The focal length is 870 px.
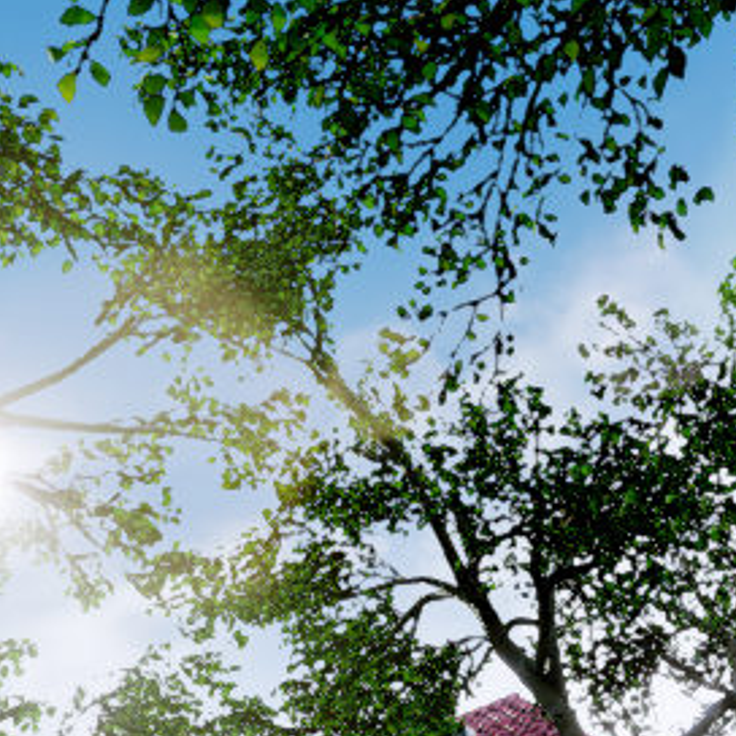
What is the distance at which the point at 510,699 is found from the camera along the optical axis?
30.6 m

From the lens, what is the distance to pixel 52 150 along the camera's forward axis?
9.55 metres

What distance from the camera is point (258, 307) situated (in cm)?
1352

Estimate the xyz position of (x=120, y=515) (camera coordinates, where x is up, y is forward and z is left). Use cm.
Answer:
(-217, 1365, 354)

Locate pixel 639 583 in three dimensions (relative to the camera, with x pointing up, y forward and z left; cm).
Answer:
(-328, 1284, -424)

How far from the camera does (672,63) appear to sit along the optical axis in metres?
3.68

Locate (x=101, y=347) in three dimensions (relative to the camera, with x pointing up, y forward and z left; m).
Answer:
(0.31, 12.78, 3.58)

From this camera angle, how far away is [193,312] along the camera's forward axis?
39.9 feet

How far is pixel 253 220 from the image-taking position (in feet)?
43.9

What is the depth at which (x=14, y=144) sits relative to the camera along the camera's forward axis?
9.35m

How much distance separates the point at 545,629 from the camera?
13.8 meters

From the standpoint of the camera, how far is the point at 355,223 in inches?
297
